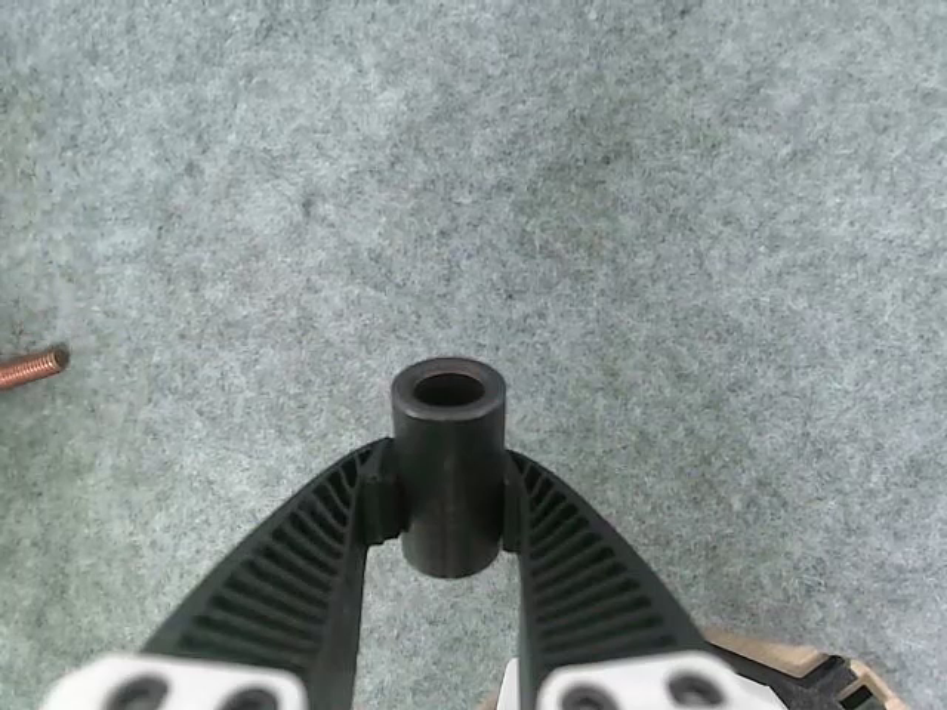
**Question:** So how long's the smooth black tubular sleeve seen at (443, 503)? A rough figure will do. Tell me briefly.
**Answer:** Maybe 42 mm.

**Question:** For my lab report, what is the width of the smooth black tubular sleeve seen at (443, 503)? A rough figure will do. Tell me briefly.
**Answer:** roughly 19 mm

